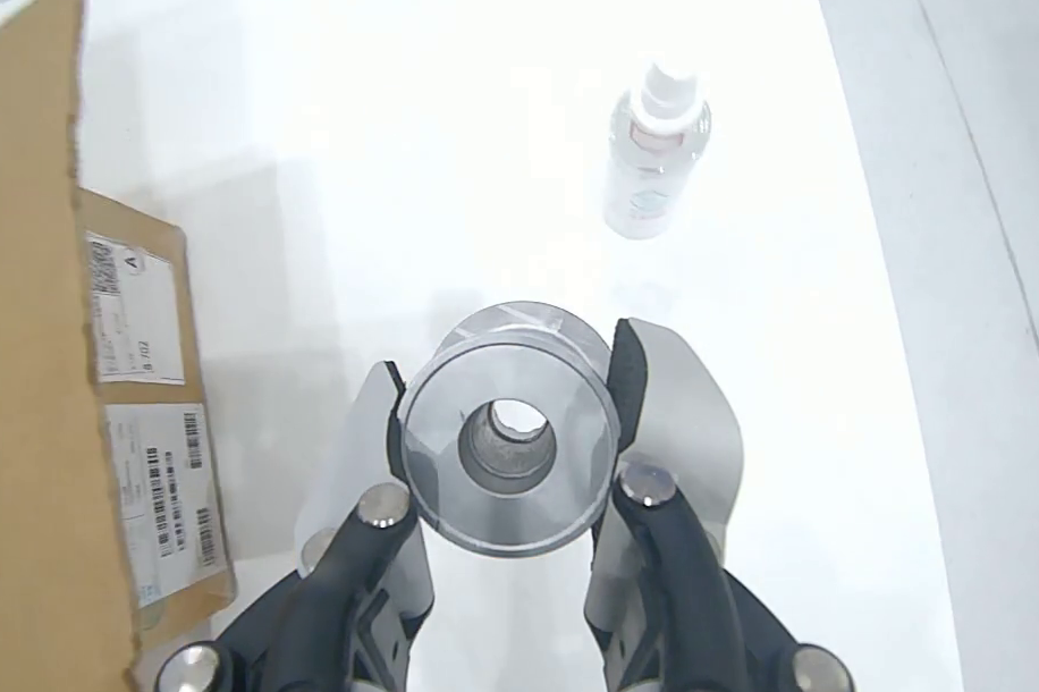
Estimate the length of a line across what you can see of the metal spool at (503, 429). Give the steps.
Physical size ≈ 4.1 cm
Endpoints: (402, 437), (618, 421)
Size in the image = sqrt((618 - 402)^2 + (437 - 421)^2) = 217 px
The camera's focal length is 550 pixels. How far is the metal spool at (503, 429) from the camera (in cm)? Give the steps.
Depth = focal length * physical size / size in the image = 550 * 4.1 / 217 = 10.4 cm
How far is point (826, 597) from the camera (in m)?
0.27
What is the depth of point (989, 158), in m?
0.82
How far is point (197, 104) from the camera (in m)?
0.34
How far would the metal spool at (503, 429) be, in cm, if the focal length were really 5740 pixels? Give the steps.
Depth = focal length * physical size / size in the image = 5740 * 4.1 / 217 = 108.5 cm
